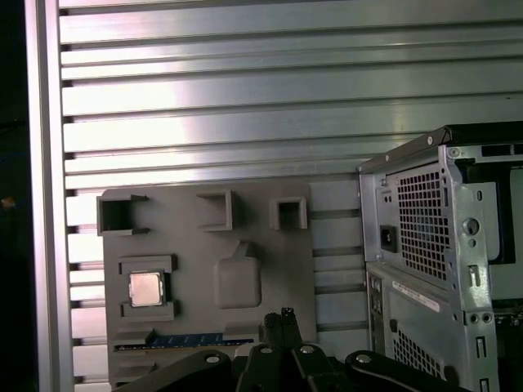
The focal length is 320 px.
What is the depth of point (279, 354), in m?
0.107
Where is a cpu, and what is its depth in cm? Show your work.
Location: (146, 289)
Endpoints: (129, 289), (163, 289)
Size in the image = 163 - 129 = 34 px
True size ≈ 3.4 cm
Distance from the camera = focal length × true size / size in the image = 320 × 3.4 / 34 = 32.0 cm
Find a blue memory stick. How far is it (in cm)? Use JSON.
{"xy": [197, 340], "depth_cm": 32.1}
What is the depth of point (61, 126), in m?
0.349
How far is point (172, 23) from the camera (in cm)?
35.3
